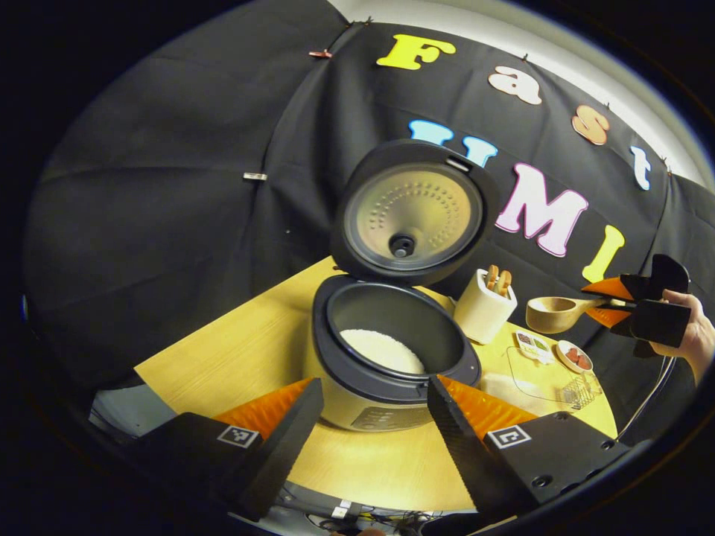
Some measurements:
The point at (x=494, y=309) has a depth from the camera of 51.4 cm.
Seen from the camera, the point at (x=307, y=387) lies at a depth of 12.5 cm.
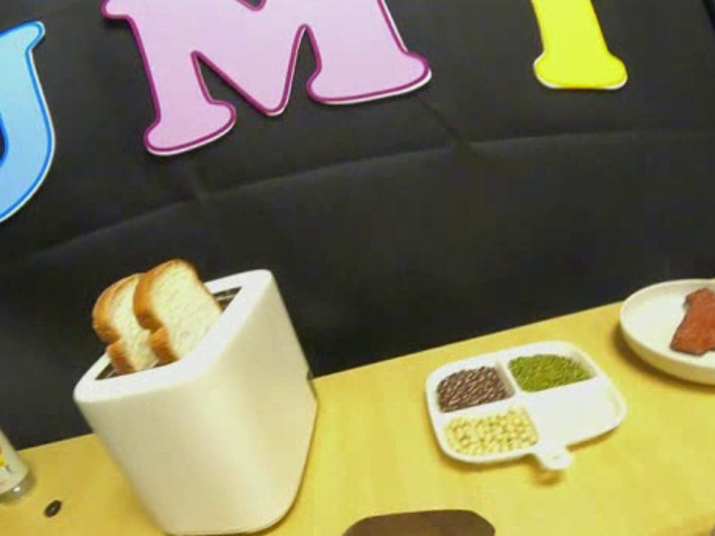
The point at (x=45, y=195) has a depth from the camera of 53.1 cm.
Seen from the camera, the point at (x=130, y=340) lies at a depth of 30.9 cm.
